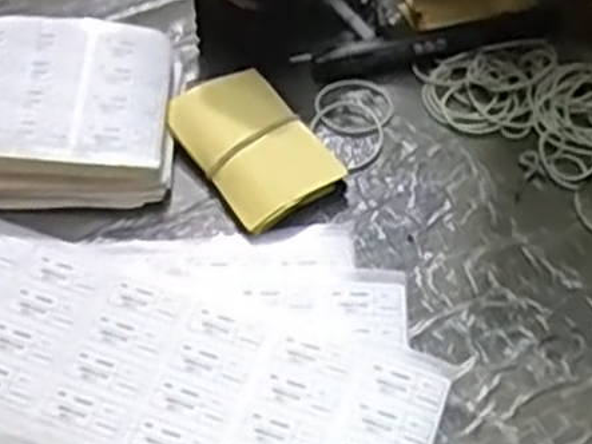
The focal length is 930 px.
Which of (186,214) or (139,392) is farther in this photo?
(186,214)

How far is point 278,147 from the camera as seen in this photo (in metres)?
0.48

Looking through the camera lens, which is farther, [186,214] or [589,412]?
[186,214]

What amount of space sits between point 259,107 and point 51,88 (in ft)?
0.36

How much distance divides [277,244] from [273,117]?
0.07m

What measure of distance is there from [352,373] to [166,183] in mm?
140

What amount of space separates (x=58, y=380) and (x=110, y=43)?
7.28 inches

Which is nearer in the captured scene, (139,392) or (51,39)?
(139,392)

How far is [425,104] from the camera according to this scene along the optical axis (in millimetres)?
518

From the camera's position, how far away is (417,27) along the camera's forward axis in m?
0.55

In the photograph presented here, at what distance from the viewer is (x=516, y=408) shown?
41.4cm

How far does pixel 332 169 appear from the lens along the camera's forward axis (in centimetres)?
47.7

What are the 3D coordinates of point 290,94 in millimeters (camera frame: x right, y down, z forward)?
(-3, -71, 520)

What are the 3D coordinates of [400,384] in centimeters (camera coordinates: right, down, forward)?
(4.7, 7.3, 42.1)

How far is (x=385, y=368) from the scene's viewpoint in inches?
16.72

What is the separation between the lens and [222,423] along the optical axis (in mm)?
413

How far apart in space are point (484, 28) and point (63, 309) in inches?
11.18

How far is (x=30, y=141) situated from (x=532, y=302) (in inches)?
10.22

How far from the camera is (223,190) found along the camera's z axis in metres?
0.48

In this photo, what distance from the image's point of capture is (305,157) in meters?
0.48

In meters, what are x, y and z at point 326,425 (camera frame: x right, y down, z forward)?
(0.013, 0.089, 0.409)
